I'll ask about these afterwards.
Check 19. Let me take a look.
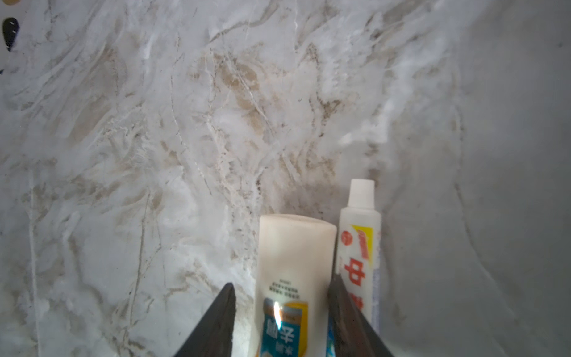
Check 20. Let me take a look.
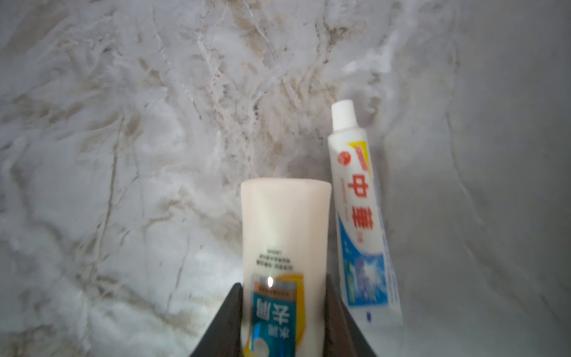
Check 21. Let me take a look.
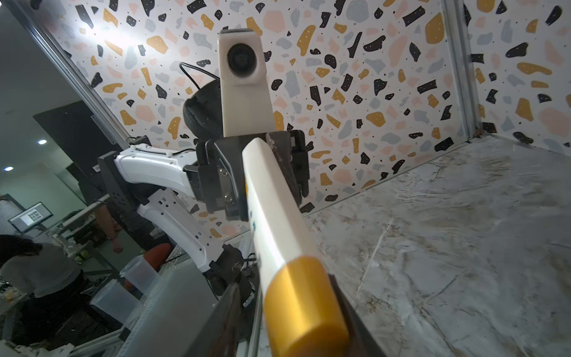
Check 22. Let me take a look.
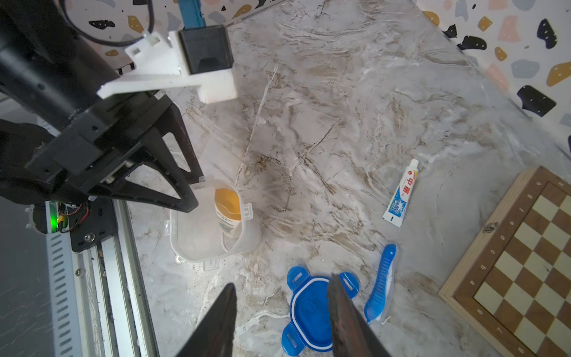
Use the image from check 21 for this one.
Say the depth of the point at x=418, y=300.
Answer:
Approximately 358 mm.
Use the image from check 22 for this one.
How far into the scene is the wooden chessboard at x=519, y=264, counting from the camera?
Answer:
Maybe 279 mm.
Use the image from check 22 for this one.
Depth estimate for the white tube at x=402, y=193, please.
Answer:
I'd say 334 mm.
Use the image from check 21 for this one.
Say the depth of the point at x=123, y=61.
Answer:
The depth is 626 mm.
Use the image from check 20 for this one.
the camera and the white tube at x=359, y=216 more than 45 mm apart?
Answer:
yes
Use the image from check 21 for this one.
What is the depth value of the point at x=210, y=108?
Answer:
Roughly 234 mm.
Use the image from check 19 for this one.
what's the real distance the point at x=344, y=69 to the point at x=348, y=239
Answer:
Best guess: 90 mm.
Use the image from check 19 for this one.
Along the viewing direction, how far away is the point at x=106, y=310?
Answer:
I'd estimate 161 mm.
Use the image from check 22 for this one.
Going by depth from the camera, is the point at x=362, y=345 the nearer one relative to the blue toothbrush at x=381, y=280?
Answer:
yes
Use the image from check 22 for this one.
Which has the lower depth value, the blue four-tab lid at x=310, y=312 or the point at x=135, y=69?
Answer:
Closer: the point at x=135, y=69
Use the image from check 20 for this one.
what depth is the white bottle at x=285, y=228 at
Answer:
It's roughly 77 mm from the lens.
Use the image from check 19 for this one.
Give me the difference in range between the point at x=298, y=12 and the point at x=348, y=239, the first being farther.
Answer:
Something like 37 mm.
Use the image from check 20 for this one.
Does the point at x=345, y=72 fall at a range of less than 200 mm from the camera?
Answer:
yes
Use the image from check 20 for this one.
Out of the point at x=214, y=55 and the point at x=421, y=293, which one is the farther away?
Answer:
The point at x=214, y=55 is further.
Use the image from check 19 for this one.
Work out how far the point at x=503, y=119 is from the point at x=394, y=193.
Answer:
About 56 mm, straight-line.
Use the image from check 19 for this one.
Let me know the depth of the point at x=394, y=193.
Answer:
That's 107 mm.
